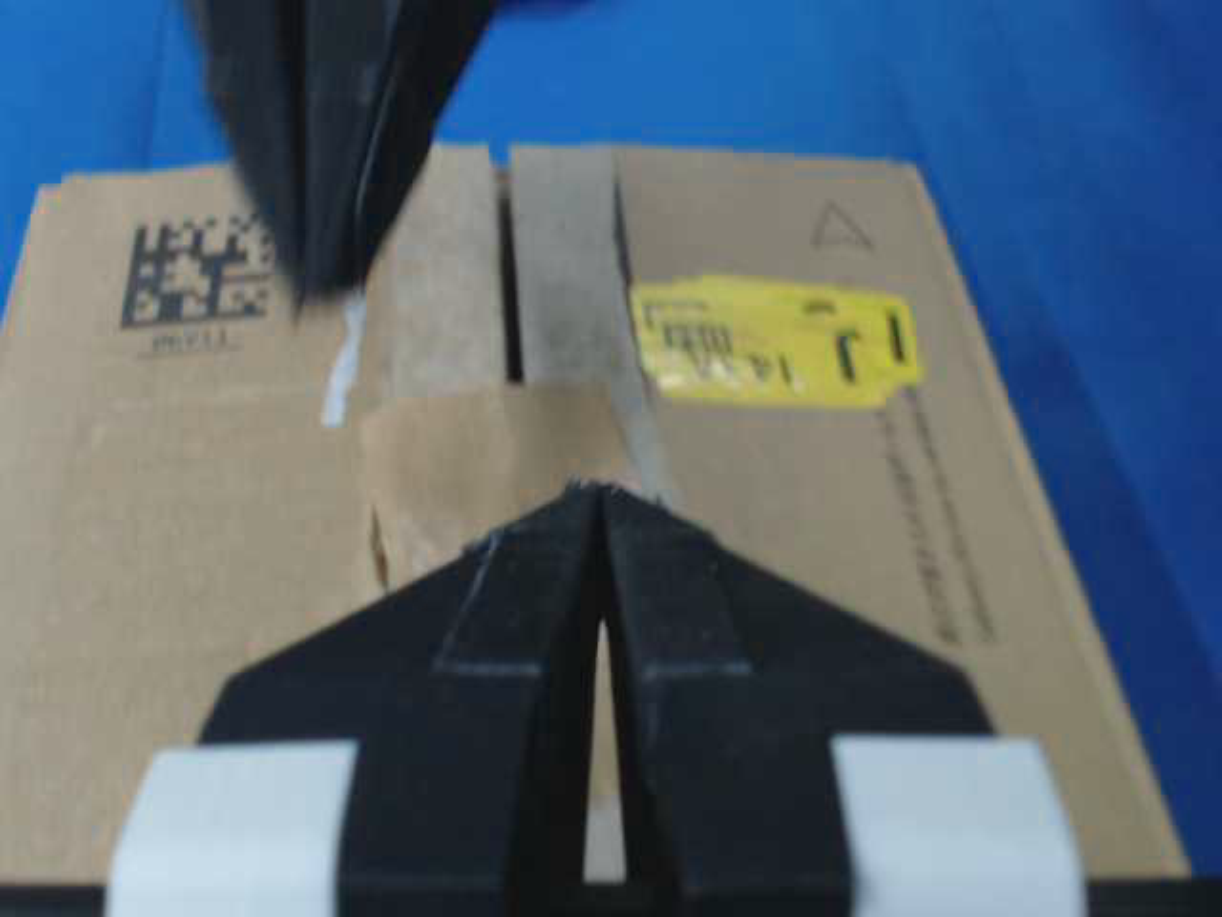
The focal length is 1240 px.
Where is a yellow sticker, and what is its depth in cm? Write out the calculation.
Position in the image: (718, 339)
Opposite edges: (636, 335), (916, 349)
Span in the image = sqrt((916 - 636)**2 + (349 - 335)**2) = 280 px
Actual span ~ 6.2 cm
Depth = focal length * actual span / span in the image = 1240 * 6.2 / 280 = 27.5 cm
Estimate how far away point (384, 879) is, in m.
0.078
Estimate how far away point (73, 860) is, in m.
0.189
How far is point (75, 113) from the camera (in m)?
0.459
